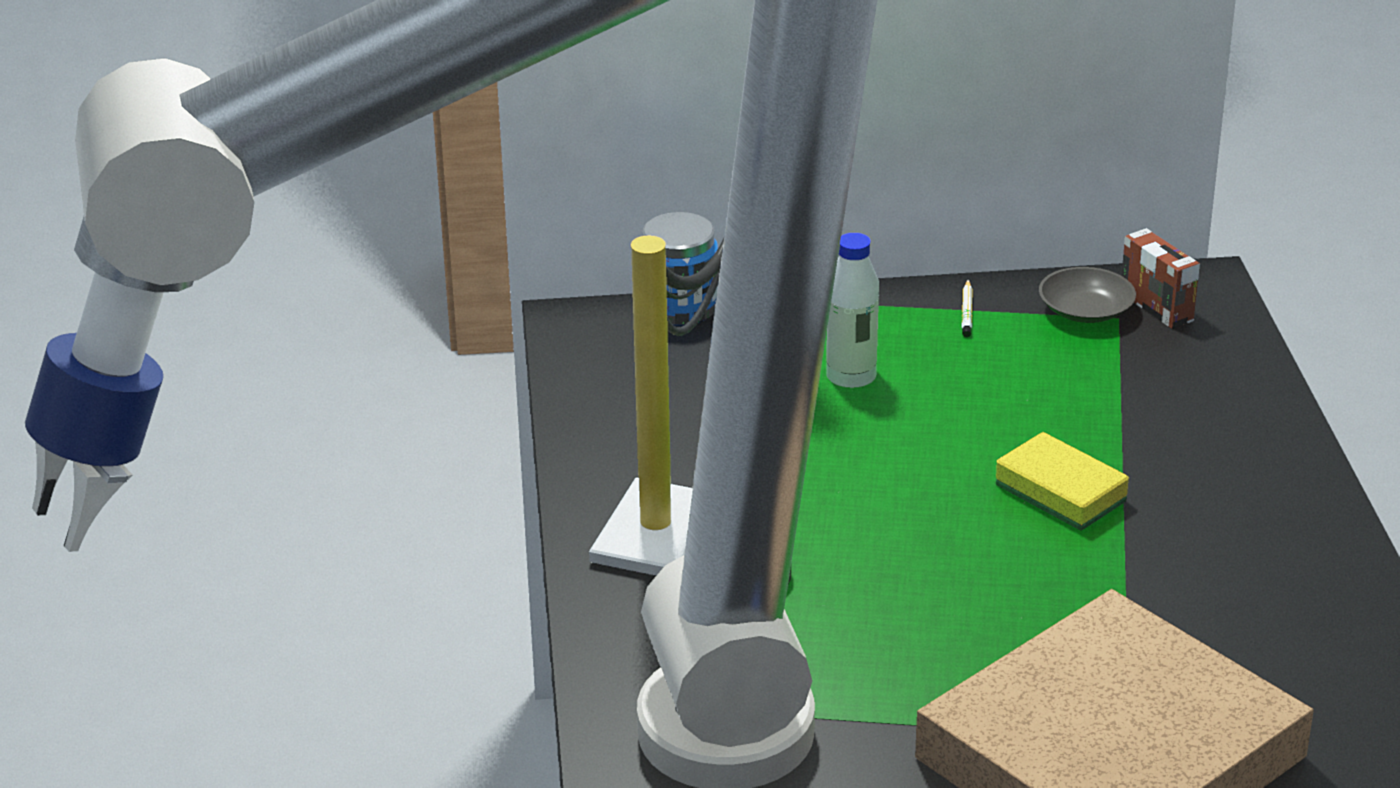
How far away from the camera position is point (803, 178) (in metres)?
1.804

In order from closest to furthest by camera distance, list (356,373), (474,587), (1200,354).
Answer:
(1200,354)
(474,587)
(356,373)

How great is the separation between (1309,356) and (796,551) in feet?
5.453

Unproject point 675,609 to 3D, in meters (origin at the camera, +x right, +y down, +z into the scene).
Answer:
(-0.019, 0.168, 2.046)

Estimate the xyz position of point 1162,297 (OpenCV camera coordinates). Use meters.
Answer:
(0.462, -0.096, 2.619)

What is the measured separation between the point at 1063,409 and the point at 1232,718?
0.516 m

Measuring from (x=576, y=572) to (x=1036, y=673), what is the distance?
0.433 meters

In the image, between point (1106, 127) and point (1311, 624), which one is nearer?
point (1311, 624)

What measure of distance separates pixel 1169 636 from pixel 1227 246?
6.527ft

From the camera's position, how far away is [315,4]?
188.90 inches

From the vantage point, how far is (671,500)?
7.749ft

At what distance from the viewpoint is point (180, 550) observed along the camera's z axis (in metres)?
3.416

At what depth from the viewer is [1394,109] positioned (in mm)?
4402

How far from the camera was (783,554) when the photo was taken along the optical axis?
1.988m

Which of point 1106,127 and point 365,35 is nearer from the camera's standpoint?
point 365,35

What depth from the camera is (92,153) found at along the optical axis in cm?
170.4

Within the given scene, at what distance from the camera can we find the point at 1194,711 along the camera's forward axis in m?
2.058
